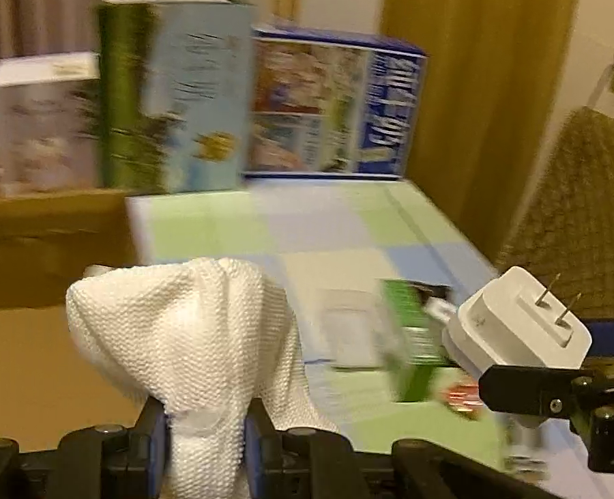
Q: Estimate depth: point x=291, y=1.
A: Looks like 107.4 cm.
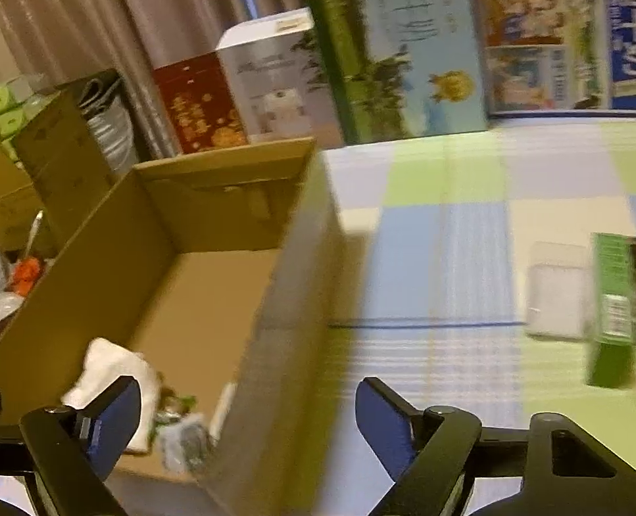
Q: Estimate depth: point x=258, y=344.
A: Looks like 27.8 cm.
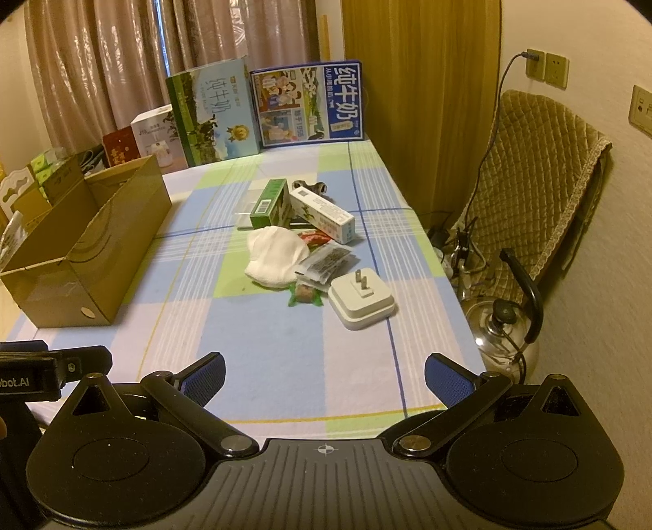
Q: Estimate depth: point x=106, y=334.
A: Looks like 35.6 cm.
